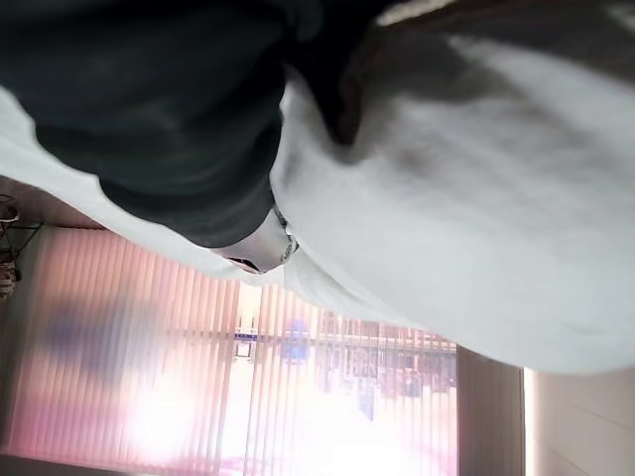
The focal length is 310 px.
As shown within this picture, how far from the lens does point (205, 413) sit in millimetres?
1769

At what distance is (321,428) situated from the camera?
1.720 metres

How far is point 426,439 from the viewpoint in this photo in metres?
1.681

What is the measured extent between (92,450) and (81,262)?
109.6 centimetres

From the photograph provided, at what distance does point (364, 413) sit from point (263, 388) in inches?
22.55

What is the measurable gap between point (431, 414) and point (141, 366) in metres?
1.647

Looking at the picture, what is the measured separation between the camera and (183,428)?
5.785 ft

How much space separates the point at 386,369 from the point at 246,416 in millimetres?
822

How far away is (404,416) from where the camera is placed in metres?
1.707

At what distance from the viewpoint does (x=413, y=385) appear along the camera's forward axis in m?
1.729

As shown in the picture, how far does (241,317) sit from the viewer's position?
184.0cm

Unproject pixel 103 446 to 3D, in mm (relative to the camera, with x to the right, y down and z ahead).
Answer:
(-1126, 1093, 1777)

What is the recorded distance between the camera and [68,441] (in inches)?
70.68

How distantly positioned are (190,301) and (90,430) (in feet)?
2.982

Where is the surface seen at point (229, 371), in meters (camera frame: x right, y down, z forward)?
(-0.418, 0.675, 1.800)

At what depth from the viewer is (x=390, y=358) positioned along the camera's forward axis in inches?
69.15

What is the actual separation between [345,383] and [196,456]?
91.3cm

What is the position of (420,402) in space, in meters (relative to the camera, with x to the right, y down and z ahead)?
(0.637, 0.808, 1.713)
